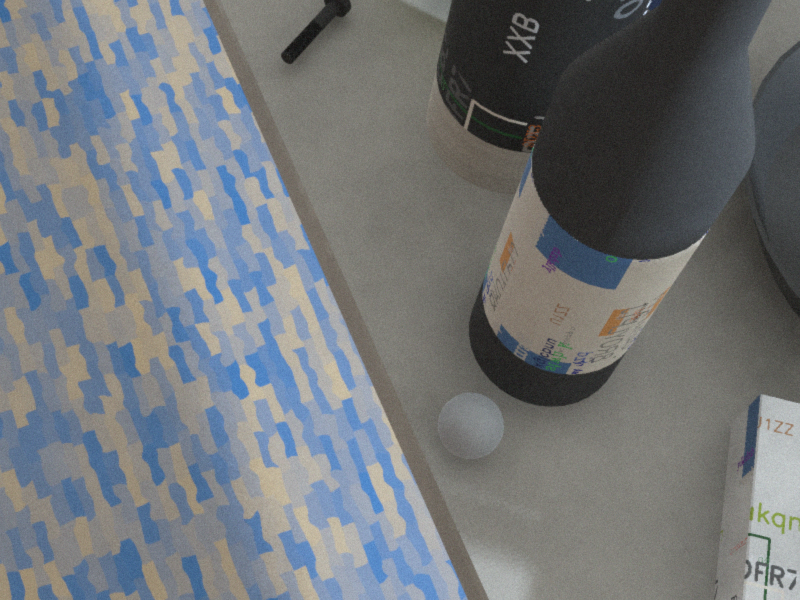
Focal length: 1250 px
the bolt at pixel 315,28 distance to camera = 67.7 centimetres.
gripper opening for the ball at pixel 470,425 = 3.0 centimetres.
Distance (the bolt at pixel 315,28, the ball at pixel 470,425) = 24.6 centimetres.
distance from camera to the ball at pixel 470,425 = 56.4 centimetres.
